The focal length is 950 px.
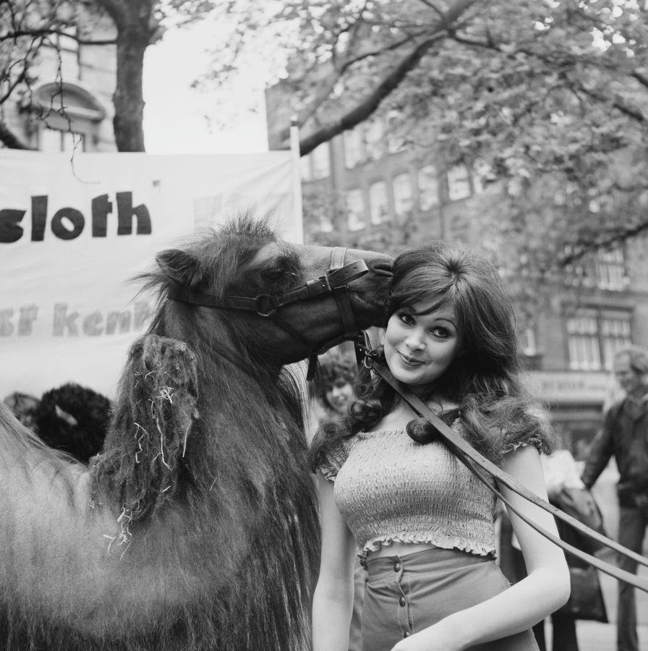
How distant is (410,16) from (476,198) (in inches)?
233

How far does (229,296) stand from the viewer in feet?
8.97

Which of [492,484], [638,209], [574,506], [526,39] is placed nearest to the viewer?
[492,484]

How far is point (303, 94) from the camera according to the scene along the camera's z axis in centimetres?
897

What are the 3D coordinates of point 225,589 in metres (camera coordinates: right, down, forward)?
(-0.24, 0.63, 2.26)

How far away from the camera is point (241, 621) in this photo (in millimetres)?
2290

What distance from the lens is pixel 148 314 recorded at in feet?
9.49

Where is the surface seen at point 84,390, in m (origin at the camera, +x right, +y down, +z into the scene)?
(-1.01, 0.28, 3.97)

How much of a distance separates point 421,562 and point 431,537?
0.20ft

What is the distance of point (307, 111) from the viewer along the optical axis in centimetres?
804

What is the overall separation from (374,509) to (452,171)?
7.44 metres

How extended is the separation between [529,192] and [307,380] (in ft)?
30.1

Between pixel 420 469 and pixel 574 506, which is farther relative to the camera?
pixel 574 506

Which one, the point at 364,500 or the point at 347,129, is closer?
the point at 364,500

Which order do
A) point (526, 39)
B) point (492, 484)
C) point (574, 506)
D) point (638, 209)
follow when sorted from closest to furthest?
1. point (492, 484)
2. point (574, 506)
3. point (526, 39)
4. point (638, 209)

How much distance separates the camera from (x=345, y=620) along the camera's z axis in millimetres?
2249

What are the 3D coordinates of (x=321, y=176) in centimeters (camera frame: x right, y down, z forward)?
(-8, -487, 3102)

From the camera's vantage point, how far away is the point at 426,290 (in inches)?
88.3

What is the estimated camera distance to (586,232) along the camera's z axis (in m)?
12.6

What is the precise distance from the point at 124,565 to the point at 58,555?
15 cm

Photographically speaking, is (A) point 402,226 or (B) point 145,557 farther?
(A) point 402,226

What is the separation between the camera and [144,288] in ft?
9.22

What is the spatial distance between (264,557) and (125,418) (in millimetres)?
504
